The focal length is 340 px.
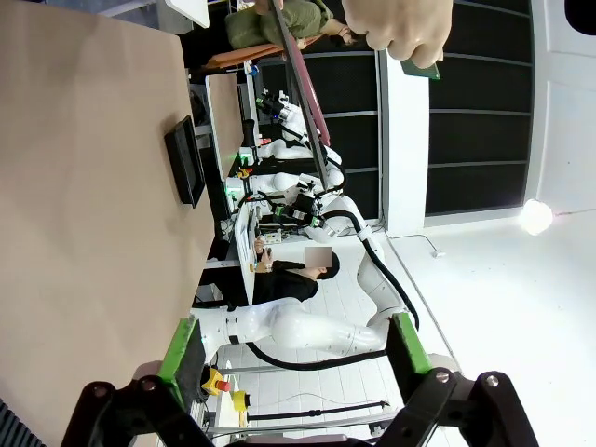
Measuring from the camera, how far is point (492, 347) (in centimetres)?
296.1

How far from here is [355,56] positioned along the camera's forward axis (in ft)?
13.71

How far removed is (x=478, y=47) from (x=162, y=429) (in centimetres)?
547.1

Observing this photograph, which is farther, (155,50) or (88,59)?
(155,50)

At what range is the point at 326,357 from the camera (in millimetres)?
3335

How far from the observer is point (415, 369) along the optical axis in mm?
104

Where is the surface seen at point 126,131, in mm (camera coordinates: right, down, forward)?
(-270, -152, 471)

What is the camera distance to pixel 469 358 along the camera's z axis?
291.3 centimetres

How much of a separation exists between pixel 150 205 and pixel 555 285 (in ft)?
15.62

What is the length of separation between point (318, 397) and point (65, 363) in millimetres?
3008

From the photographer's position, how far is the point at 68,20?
28.5 centimetres

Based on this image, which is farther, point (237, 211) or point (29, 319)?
point (237, 211)

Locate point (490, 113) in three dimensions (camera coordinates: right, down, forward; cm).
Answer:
(299.8, -179.6, 445.6)

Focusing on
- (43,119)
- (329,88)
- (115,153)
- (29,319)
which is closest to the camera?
(29,319)

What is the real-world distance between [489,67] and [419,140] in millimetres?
1685

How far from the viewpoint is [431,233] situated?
5.06m

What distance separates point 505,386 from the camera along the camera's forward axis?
0.09 meters

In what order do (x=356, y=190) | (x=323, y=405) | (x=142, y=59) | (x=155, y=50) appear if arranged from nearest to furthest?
1. (x=142, y=59)
2. (x=155, y=50)
3. (x=323, y=405)
4. (x=356, y=190)

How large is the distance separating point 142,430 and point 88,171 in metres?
0.36

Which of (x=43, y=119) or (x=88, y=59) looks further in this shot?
(x=88, y=59)

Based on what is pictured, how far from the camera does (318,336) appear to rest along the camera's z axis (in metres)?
0.92

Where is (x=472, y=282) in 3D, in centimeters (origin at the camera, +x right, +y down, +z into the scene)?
(224.7, 69.5, 390.8)

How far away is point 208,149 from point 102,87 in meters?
1.75
